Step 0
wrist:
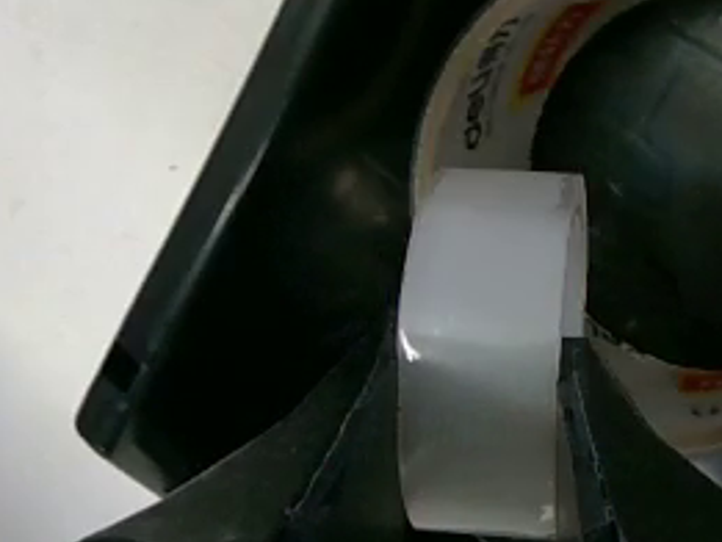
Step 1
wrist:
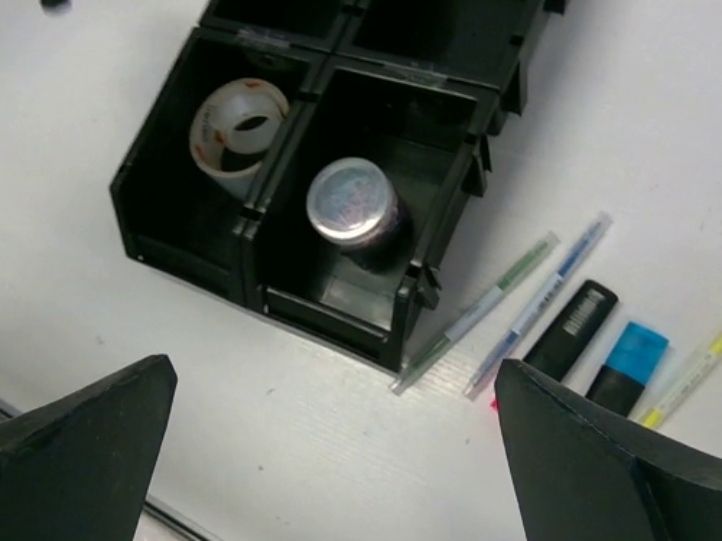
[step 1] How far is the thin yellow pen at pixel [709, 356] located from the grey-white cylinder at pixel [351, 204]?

Best guess: 24.0 cm.

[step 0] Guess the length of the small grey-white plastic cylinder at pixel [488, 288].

Roughly 4.9 cm at its longest.

